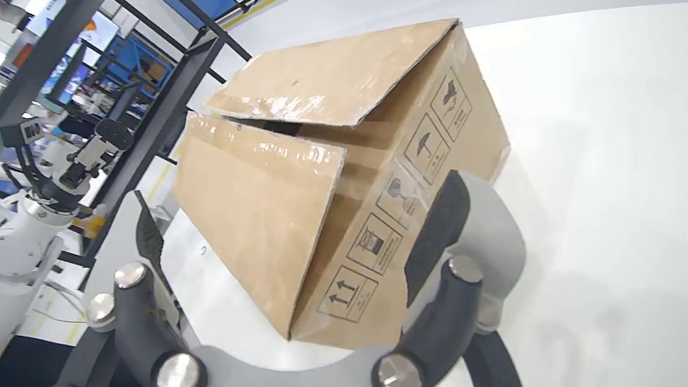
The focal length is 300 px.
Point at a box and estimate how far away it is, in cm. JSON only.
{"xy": [316, 218], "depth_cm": 18.3}
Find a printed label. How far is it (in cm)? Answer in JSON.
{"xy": [349, 293], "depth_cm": 20.2}
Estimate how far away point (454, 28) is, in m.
0.207
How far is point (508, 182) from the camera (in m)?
0.286
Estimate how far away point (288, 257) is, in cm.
19.3
